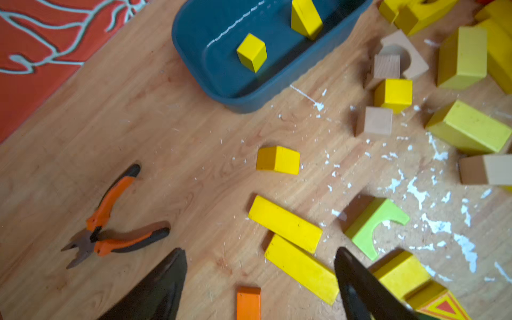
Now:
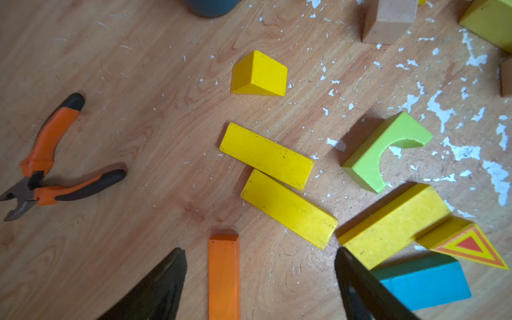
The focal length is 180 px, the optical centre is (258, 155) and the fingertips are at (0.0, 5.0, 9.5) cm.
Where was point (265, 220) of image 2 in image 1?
[283, 276]
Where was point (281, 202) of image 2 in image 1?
[297, 263]
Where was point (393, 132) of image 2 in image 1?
[381, 212]
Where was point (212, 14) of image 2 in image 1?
[243, 111]
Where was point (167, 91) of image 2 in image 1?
[206, 165]
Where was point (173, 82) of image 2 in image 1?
[211, 159]
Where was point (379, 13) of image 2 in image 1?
[365, 125]
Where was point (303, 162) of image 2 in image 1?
[313, 230]
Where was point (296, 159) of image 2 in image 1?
[308, 227]
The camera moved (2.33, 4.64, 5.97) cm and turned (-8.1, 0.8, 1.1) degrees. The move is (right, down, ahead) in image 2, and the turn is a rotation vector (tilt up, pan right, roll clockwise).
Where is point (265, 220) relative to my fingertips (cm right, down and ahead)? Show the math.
In image 1: (283, 276)
Lens distortion: small, but non-square pixels can throw off triangulation
Estimated depth: about 18.6 cm
Right of the camera: about 0.8 cm
Down from the camera: about 6.3 cm
From the fingertips = (right, down, depth) - fingertips = (0.8, 6.3, 18.6) - (0.0, 5.0, 9.5) = (0.8, 1.3, 9.1) cm
If I closed now, would that point be between the fingertips? no
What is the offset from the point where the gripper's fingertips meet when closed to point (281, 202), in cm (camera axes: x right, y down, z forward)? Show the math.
In image 1: (297, 263)
Lens distortion: small, but non-square pixels can throw off triangulation
Estimated depth: about 17.1 cm
Right of the camera: about 2.2 cm
Down from the camera: about 4.2 cm
From the fingertips = (right, down, depth) - fingertips = (2.2, 4.2, 17.1) - (0.0, 5.0, 9.5) = (2.2, -0.8, 7.6) cm
If I closed now, would that point be between the fingertips? no
